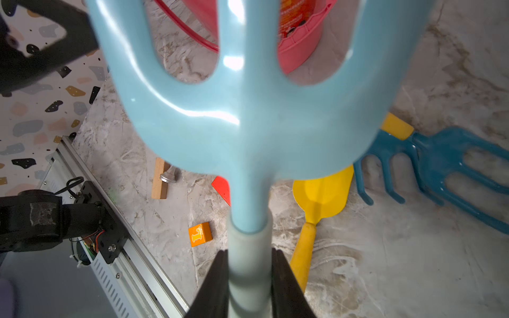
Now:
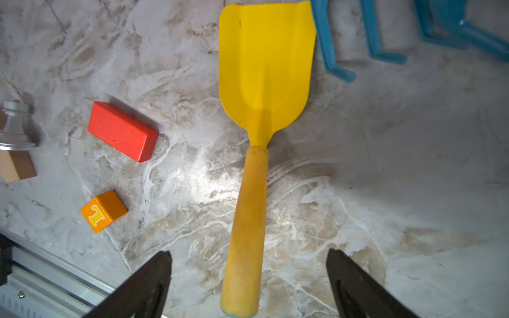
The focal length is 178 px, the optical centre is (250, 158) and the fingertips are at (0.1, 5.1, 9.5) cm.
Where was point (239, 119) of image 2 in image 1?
[301, 204]
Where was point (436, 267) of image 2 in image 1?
out of view
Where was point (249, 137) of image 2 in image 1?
[305, 215]
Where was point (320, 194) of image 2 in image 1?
[347, 270]
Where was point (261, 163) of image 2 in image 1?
[311, 234]
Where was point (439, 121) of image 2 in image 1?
[435, 244]
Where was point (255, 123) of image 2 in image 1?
[310, 208]
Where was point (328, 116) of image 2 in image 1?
[358, 218]
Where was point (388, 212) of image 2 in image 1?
[399, 302]
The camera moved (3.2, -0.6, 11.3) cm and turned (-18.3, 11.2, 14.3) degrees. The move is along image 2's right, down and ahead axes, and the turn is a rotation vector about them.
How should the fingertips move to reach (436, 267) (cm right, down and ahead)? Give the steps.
Same point in image 1: out of view, so can't triangulate
Estimated depth ≈ 14.4 cm
Right of the camera ≈ 15.1 cm
Down from the camera ≈ 8.3 cm
Offset = (right, down, depth) - fingertips = (15.1, 8.3, 14.4) - (0.1, 5.1, 9.5) = (15.0, 3.2, 4.9) cm
Between the fingers? no
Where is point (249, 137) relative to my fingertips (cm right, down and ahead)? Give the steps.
Same point in image 1: (305, 215)
Lens distortion: small
With the camera's turn undone = (305, 215) rotated by (18.3, -11.2, -14.3) degrees = (272, 146)
Shift in x = 272 - 249 = 23 px
Pixels from centre = 272 - 250 = 22 px
Depth = (focal length × move right - pixels from centre × move ahead) / shift = (178 × 3.2 - 22 × 11.3) / 23 = (569.6 - 248.6) / 23 = 321 / 23 = 14.0 cm
Right of the camera ≈ -0.1 cm
Down from the camera ≈ -1.5 cm
Offset = (right, down, depth) - fingertips = (-0.1, -1.5, 14.0) - (0.1, 5.1, 9.5) = (-0.2, -6.6, 4.5) cm
Between the fingers? no
